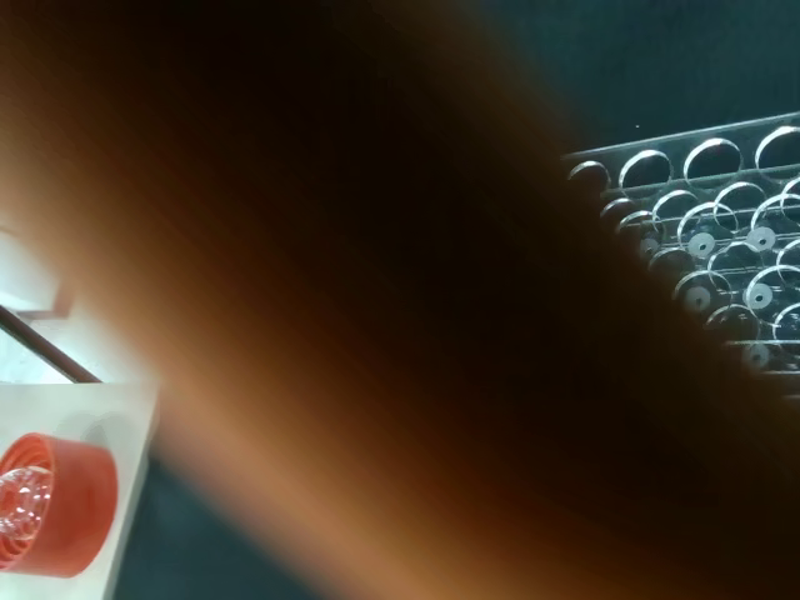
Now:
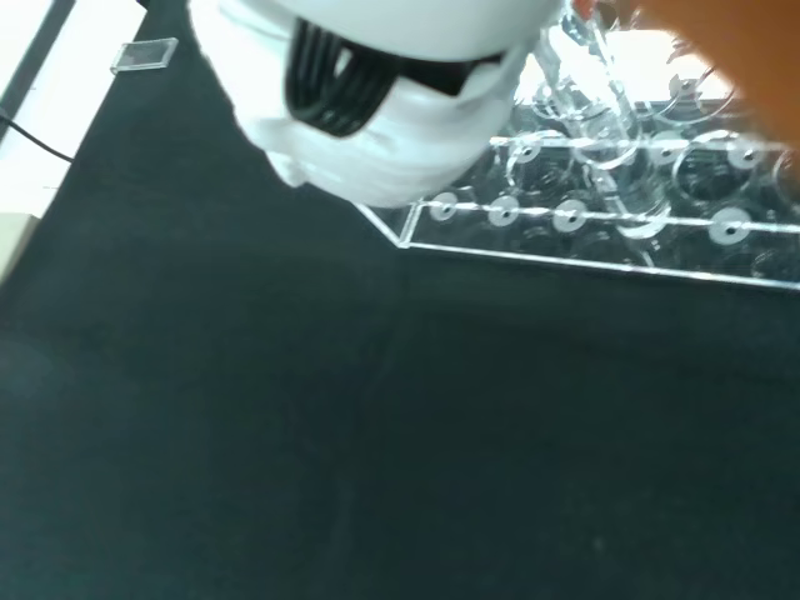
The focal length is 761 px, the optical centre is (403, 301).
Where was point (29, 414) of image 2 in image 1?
[192, 540]
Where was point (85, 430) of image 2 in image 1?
[235, 547]
